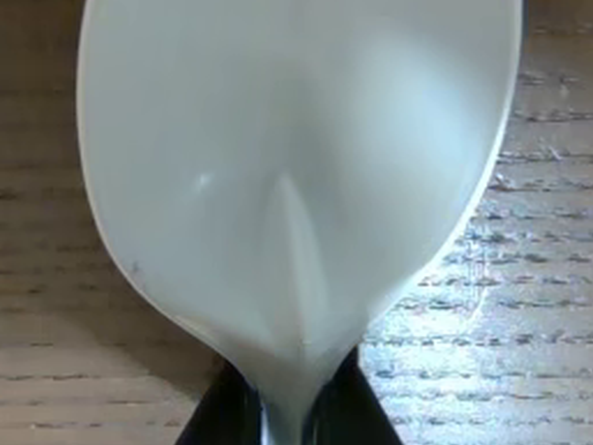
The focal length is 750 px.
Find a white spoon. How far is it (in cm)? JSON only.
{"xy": [303, 31], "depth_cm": 7.0}
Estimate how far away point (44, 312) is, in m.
0.09
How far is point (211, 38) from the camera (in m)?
0.07
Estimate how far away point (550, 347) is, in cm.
9.2
